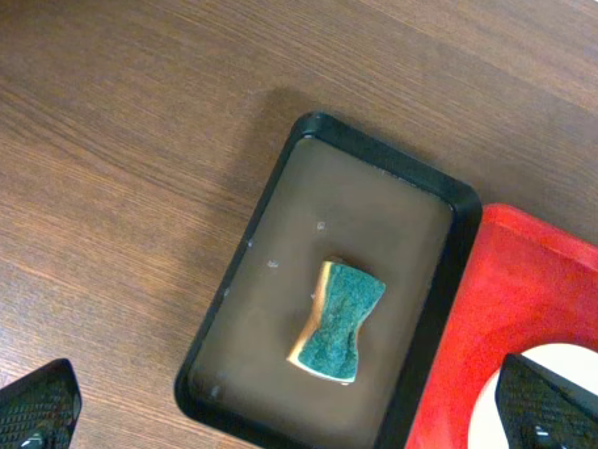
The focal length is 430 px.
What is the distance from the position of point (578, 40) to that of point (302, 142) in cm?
36.7

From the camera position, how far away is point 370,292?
370mm

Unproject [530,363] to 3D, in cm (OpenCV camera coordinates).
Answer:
(4.7, 2.8, 8.7)

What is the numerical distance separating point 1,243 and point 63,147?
9.4cm

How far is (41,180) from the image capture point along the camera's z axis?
35.5 centimetres

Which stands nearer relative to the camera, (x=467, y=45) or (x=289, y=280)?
(x=289, y=280)

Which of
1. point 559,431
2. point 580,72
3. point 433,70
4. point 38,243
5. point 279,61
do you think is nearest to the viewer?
point 559,431

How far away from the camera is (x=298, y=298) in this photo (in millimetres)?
377

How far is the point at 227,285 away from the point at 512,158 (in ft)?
1.067

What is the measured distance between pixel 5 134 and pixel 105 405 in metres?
0.242

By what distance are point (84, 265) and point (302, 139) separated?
0.727 ft

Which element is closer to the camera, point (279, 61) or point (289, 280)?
point (289, 280)

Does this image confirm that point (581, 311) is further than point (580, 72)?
No

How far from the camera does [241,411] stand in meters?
0.349

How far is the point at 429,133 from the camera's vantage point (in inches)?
17.31

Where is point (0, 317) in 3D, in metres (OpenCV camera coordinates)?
(-0.237, 0.073, 0.329)

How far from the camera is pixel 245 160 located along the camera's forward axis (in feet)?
1.293

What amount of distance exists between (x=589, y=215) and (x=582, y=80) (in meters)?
0.160

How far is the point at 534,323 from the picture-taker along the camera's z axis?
0.418 meters

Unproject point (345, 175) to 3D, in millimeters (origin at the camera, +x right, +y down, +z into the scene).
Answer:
(44, -47, 408)

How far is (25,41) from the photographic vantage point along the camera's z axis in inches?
14.76

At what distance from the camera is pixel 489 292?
41.5 cm

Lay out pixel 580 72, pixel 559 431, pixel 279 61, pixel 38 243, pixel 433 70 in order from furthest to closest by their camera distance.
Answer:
pixel 580 72 > pixel 433 70 > pixel 279 61 > pixel 38 243 > pixel 559 431
